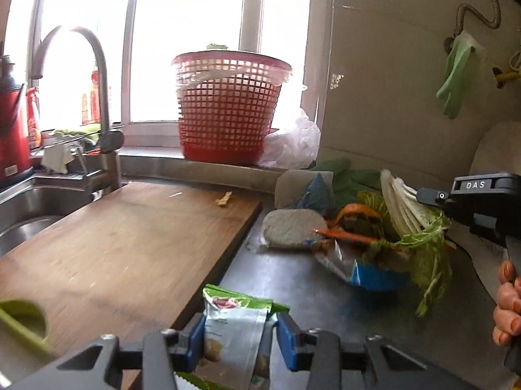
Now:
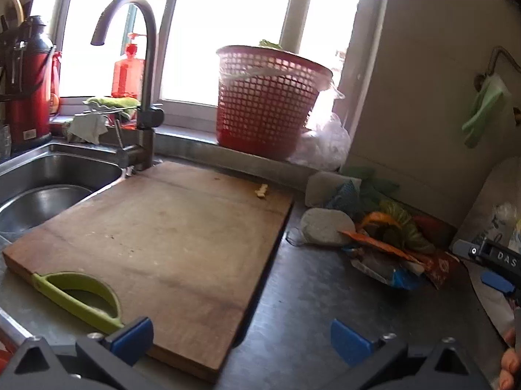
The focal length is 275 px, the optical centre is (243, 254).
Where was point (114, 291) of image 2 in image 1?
[46, 314]
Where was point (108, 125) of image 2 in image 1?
[74, 153]
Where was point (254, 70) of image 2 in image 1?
[202, 75]
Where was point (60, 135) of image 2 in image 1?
[42, 168]
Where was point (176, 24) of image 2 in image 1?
[137, 45]
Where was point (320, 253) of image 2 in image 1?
[284, 258]
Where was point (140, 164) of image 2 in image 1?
[108, 188]
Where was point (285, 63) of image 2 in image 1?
[233, 62]
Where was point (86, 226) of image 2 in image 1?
[40, 253]
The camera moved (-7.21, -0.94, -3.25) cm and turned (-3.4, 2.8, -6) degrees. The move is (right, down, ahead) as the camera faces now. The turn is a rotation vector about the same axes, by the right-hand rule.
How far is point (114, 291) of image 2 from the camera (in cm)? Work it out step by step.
In image 1: (46, 314)
Lens distortion: too large to triangulate
Estimated depth ≈ 21.7 cm
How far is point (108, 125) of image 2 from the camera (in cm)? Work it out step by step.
In image 1: (74, 153)
Lens distortion: too large to triangulate
Estimated depth ≈ 45.3 cm
